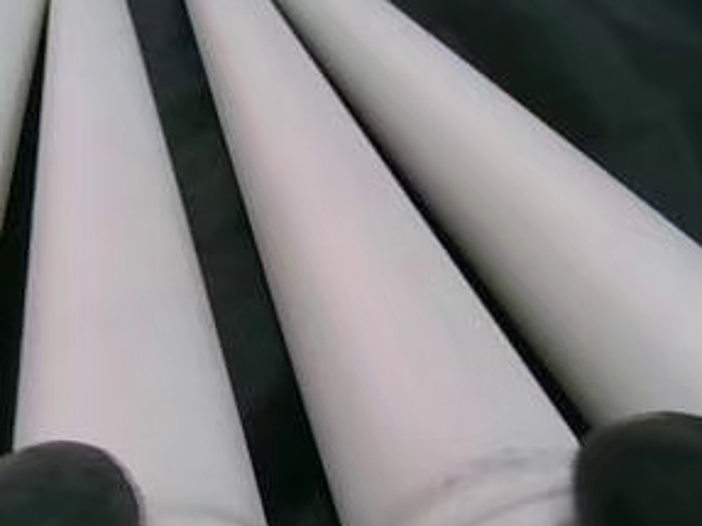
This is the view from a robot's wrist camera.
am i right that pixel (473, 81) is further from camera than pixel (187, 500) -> yep
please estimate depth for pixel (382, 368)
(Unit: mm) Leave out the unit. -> 134
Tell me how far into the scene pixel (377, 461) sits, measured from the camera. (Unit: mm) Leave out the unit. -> 121
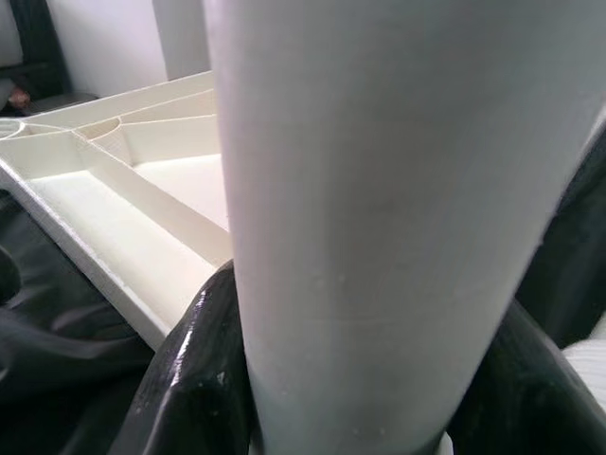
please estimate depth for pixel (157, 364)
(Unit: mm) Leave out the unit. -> 61
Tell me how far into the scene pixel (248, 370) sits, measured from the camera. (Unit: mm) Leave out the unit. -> 61
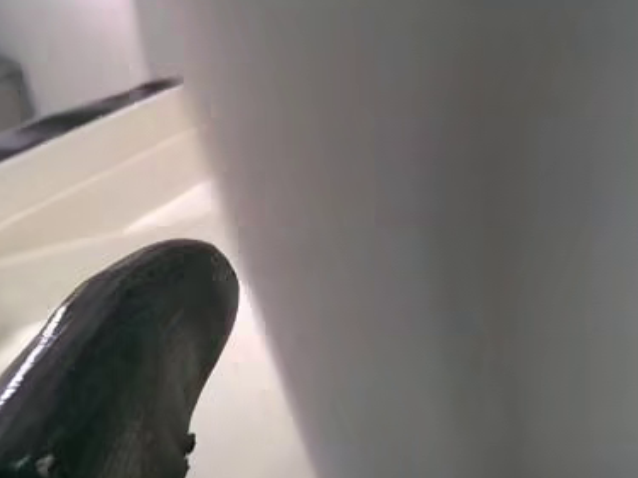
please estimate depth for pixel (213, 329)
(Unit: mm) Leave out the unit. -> 91
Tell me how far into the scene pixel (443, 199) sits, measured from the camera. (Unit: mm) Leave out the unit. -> 53
